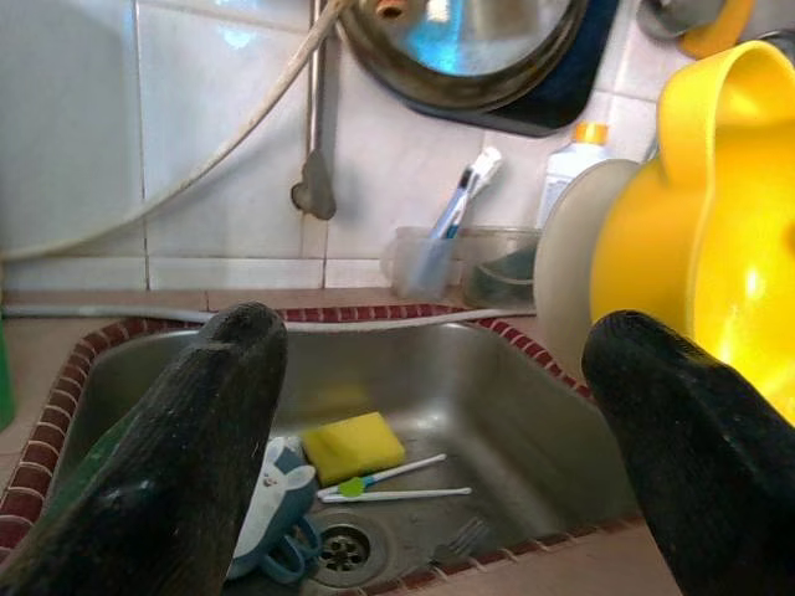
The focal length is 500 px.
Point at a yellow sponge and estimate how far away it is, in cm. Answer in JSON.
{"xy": [354, 448], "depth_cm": 52.5}
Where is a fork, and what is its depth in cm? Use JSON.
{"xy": [458, 540], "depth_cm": 45.7}
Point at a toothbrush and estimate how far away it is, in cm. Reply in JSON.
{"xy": [386, 474], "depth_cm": 51.8}
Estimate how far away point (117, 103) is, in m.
0.456
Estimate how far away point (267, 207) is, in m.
0.540
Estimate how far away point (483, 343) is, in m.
0.556
